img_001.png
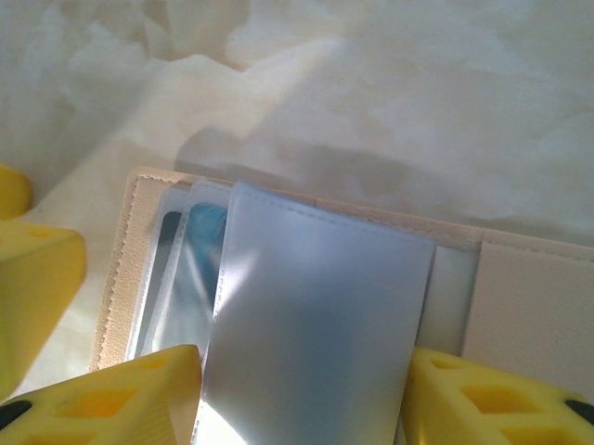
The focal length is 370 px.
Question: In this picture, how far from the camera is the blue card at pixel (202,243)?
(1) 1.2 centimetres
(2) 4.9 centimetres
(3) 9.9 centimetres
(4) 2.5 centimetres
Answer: 3

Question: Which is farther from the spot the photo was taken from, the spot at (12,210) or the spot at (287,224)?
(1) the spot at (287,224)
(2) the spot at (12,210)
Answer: 2

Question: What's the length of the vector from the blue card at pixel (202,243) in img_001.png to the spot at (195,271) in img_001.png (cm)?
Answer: 0.8 centimetres

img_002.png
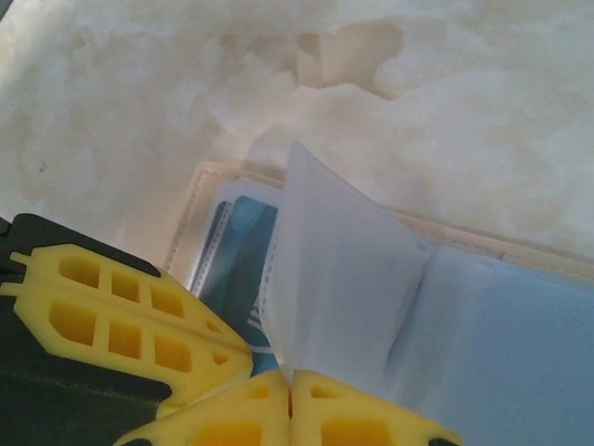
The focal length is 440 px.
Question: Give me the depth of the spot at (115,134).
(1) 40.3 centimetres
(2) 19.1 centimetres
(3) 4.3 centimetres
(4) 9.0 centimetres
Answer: 2

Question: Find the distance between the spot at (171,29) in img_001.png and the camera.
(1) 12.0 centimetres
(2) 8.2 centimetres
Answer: 1

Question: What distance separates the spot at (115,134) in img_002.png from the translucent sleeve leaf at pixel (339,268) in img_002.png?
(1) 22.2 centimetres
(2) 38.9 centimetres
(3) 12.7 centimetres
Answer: 3

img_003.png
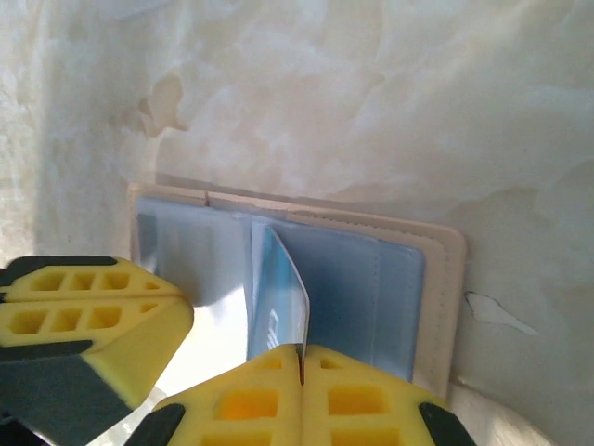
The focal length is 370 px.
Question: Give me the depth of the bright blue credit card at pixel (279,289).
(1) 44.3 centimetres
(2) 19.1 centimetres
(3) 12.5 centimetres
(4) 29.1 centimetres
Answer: 3

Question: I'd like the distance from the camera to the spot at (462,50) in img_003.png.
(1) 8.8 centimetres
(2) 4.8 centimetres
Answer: 1

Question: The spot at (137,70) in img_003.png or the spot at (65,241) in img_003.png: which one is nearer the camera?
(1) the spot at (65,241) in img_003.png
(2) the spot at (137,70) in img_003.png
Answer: 2

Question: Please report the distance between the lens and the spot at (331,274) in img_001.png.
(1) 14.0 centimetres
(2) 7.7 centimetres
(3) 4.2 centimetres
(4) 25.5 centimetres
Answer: 2

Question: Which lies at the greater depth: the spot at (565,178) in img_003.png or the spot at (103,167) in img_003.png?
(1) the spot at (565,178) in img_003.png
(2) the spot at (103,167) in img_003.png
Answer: 2

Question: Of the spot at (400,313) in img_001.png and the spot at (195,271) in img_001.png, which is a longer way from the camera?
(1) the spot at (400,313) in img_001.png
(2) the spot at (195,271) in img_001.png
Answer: 2

